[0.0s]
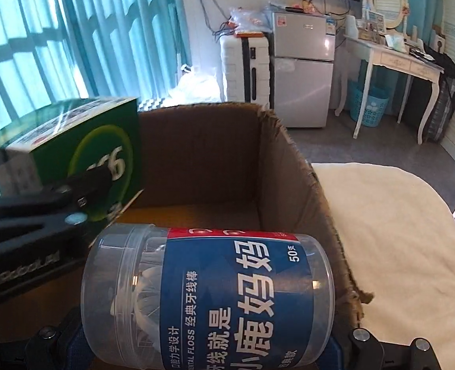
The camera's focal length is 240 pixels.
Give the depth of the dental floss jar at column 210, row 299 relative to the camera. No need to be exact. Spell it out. seven centimetres
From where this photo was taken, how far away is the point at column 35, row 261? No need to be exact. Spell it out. six centimetres
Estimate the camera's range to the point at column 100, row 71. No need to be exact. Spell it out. one hundred sixty-six centimetres
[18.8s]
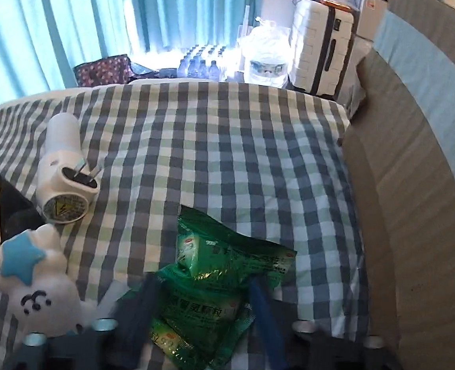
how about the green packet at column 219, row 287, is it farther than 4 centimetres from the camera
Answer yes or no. yes
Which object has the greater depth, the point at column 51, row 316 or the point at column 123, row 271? the point at column 123, row 271
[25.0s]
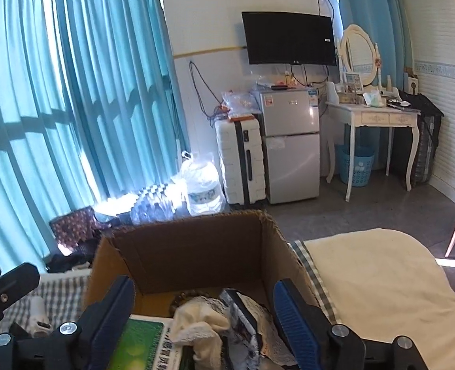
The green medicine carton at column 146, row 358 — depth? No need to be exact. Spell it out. twenty centimetres
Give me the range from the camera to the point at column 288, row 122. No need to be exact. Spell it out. one hundred fifty-three centimetres
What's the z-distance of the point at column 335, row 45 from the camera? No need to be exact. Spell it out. one hundred sixty-one centimetres
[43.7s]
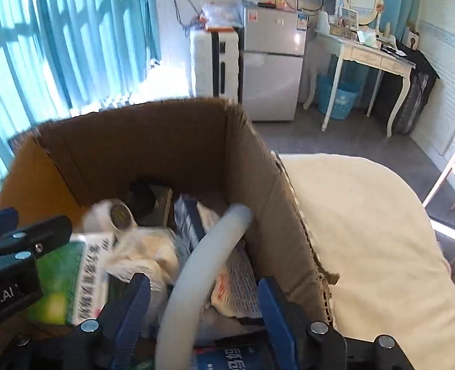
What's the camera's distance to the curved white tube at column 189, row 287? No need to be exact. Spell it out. thirteen centimetres
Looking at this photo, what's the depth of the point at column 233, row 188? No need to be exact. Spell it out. twenty-nine centimetres
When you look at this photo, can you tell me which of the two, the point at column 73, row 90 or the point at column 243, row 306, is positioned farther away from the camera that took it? the point at column 73, row 90
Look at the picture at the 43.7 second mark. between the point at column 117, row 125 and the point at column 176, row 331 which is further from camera the point at column 117, row 125
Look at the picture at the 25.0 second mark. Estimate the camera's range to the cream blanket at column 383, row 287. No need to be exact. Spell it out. thirty-three centimetres
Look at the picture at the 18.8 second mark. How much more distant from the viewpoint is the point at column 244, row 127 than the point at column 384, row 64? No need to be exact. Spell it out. ten centimetres
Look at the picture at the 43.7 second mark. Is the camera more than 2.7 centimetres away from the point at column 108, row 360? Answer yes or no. yes
